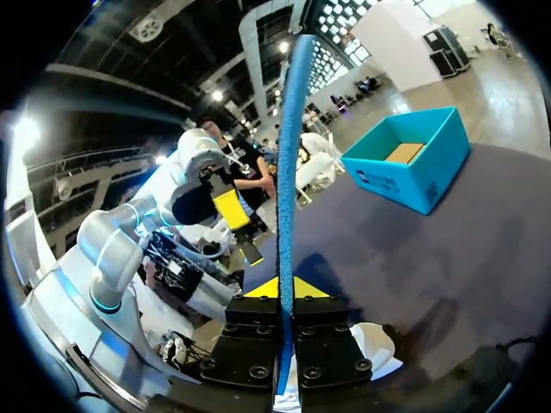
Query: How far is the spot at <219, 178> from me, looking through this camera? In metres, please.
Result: 0.21 m
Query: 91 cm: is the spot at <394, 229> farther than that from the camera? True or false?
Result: false
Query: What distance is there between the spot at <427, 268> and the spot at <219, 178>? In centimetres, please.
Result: 38 cm
